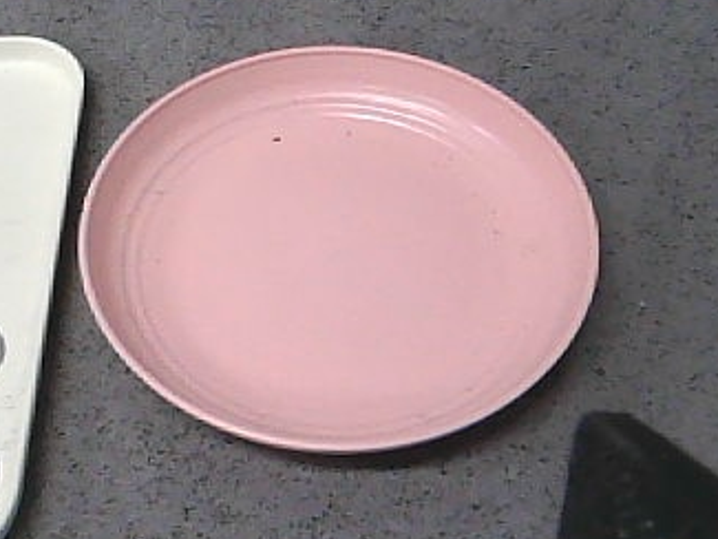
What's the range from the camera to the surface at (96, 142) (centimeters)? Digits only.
48.8
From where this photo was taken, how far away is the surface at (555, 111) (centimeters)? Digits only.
51.3
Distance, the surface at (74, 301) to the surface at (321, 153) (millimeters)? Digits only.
126
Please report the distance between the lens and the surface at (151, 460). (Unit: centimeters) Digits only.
39.6
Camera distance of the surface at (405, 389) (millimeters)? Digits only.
408
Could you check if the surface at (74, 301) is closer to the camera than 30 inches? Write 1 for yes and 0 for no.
1
